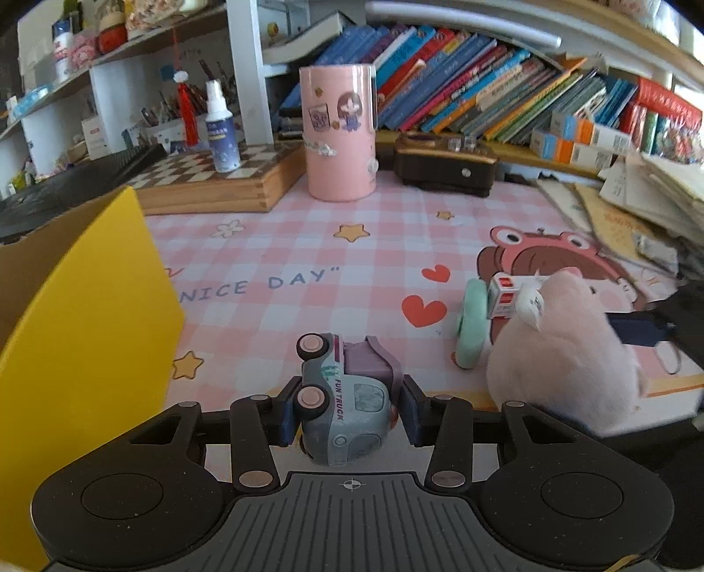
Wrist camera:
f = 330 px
Q: What depth does the camera see the point at (125, 156) at? Tell me briefly.
A: Approximately 46.8 cm.
Q: What's the spatial distance between the point at (471, 411) and the point at (564, 168)? Tell me briefly.
A: Best guess: 49.3 cm.
Q: What distance separates the point at (141, 149) from the camera? Tell me briefly.
A: Somewhere near 47.5 cm.
Q: camera to the point at (468, 308) distance pls
Answer in a sentence.
A: It's 20.5 cm away.
Q: Where along the depth axis is the point at (562, 288), counting from the camera? Tell me briefly.
A: Depth: 13.6 cm.
Q: How far away from the viewer does the point at (471, 411) sit? Tell me briefly.
A: Close to 9.0 cm.
